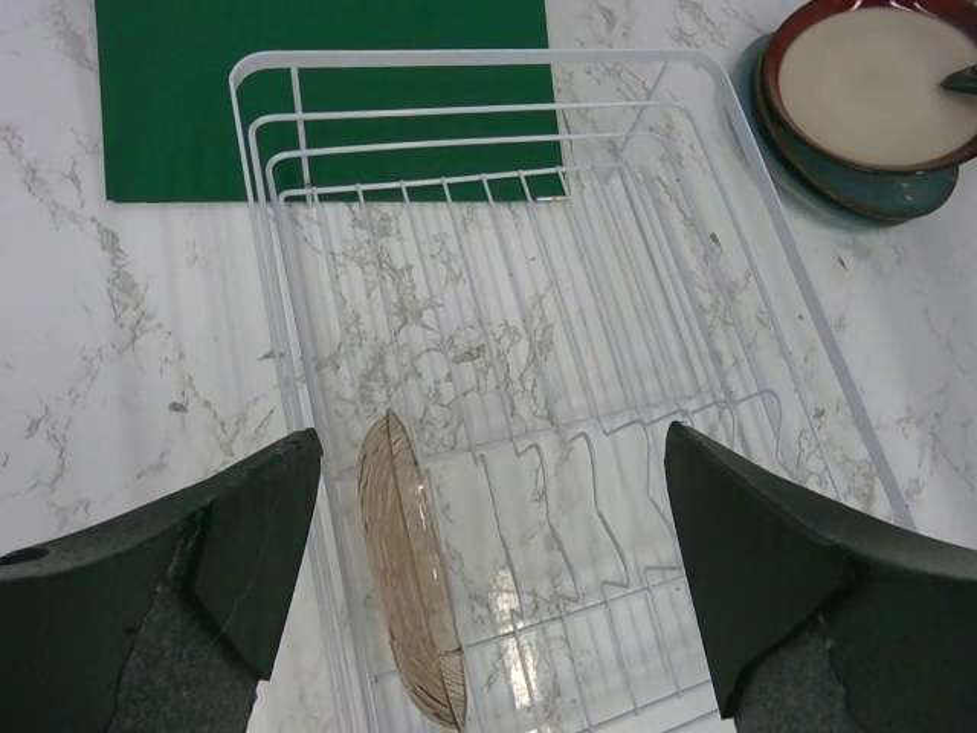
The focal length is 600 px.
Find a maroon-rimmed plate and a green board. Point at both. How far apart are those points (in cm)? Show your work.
Maroon-rimmed plate: at (860, 130), depth ≈ 52.0 cm
Green board: at (168, 52), depth ≈ 38.9 cm
Offset across the image ≈ 53.5 cm
Depth offset = 52.0 - 38.9 = 13.1 cm
Distance = sqrt(offset across the image^2 + depth offset^2) = sqrt(53.5^2 + 13.1^2) = 55.1 cm
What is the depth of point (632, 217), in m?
0.481
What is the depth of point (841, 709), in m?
0.073
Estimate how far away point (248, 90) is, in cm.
40.6
